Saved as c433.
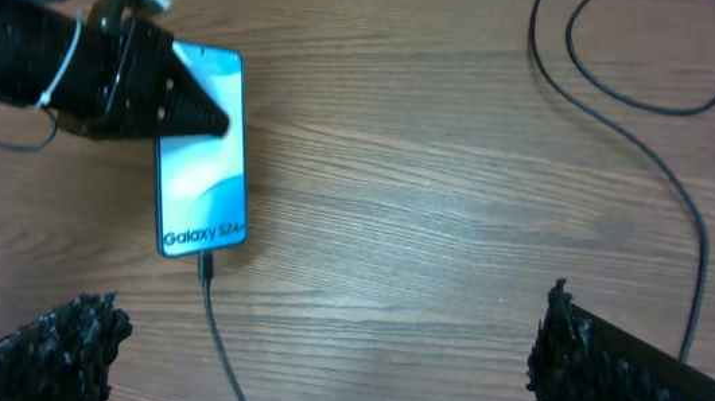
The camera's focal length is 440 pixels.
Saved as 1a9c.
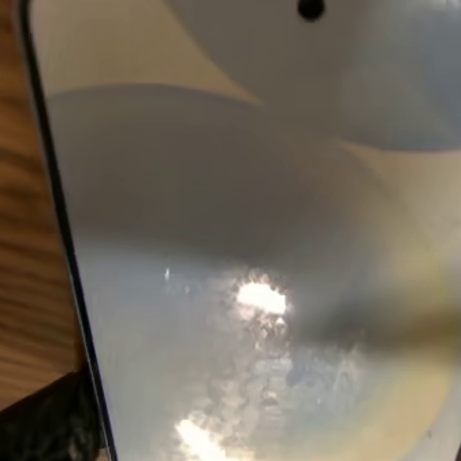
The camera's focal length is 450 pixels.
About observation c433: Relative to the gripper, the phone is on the left.
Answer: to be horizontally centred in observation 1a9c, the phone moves left.
